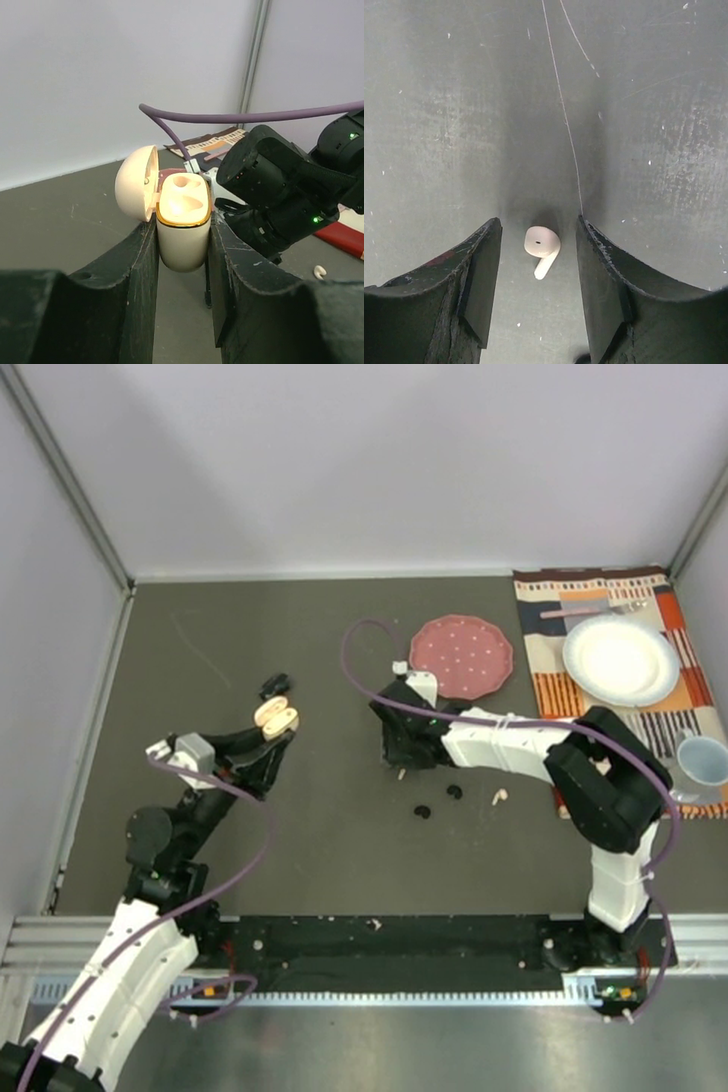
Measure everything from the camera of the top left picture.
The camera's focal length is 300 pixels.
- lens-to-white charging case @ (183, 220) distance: 11 cm.
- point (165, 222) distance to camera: 11 cm.
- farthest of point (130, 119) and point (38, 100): Point (130, 119).
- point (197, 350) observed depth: 35 cm.
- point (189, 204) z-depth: 12 cm.
